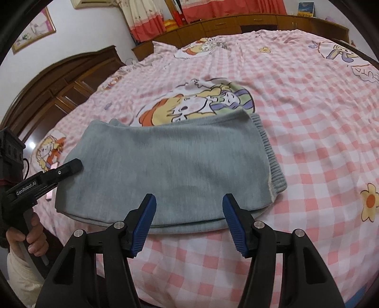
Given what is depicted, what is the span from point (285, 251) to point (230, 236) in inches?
3.24

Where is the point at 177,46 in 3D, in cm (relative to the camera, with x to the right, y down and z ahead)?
(-18.9, -167.0, 169.0)

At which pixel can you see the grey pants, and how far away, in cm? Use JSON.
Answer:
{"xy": [178, 166], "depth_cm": 18.6}

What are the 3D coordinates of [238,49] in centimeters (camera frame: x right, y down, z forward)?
(18.4, -41.9, 41.9)

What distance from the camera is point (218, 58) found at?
42.6 centimetres

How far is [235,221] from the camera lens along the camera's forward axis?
0.09 meters

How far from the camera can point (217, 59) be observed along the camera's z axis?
424 millimetres

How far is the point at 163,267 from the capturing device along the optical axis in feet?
0.45

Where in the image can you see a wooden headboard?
(59,88)

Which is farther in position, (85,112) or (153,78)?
(85,112)

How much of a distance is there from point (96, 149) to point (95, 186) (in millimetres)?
65

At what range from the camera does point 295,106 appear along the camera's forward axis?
7.95 inches

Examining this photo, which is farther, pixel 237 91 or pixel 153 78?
pixel 153 78

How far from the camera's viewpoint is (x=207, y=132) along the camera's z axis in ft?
0.65

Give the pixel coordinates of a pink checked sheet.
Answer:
(319,106)

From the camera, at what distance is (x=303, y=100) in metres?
0.20

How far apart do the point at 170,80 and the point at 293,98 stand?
38.5 centimetres

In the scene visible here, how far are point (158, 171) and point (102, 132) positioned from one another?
13.9 centimetres

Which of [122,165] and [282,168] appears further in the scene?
[122,165]

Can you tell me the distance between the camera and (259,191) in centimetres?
13.4
